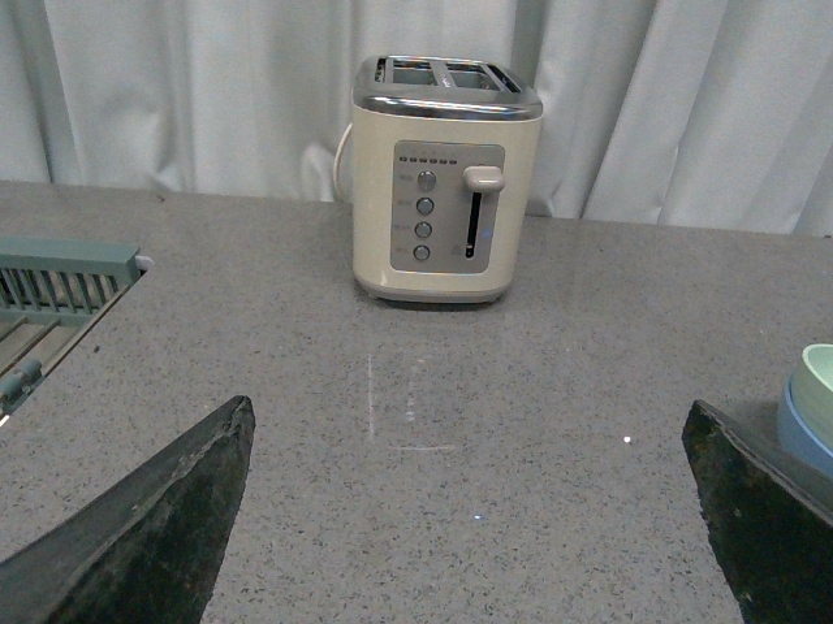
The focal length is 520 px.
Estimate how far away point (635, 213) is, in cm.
69.6
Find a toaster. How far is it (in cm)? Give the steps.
Pixel: (447, 129)
Opposite edges: (353, 176), (529, 183)
Apparent size = √((529 - 353)² + (183 - 176)²) = 176 px
Real size ≈ 14.4 cm
Depth = focal length · real size / apparent size = 520 · 14.4 / 176 = 42.5 cm
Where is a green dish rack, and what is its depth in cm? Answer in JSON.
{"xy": [59, 285], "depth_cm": 56.5}
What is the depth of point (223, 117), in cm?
64.6
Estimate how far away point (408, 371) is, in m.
0.414
